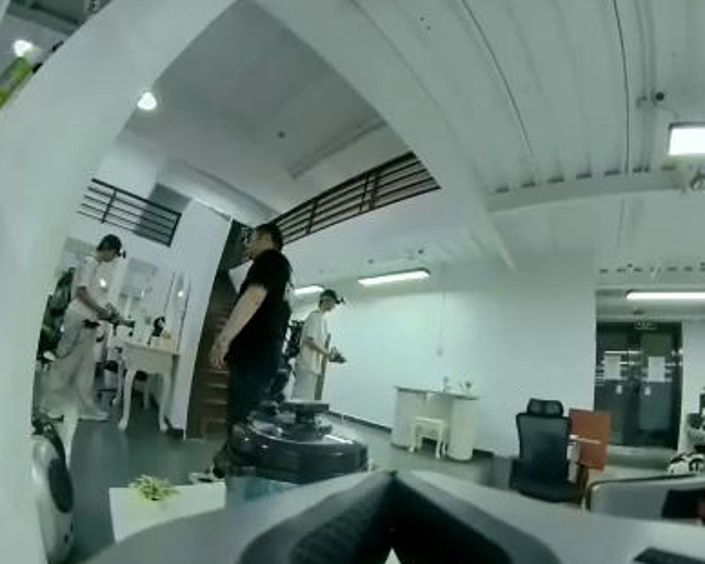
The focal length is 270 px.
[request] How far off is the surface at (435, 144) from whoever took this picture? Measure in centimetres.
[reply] 180.3 cm
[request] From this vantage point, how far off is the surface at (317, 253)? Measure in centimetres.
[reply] 431.3 cm
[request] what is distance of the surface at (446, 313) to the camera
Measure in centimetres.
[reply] 366.0 cm
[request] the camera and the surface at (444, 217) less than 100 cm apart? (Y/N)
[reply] N
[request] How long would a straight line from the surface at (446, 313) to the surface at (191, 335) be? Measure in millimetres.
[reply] 3086 mm
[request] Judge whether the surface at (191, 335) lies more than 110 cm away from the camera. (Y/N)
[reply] Y
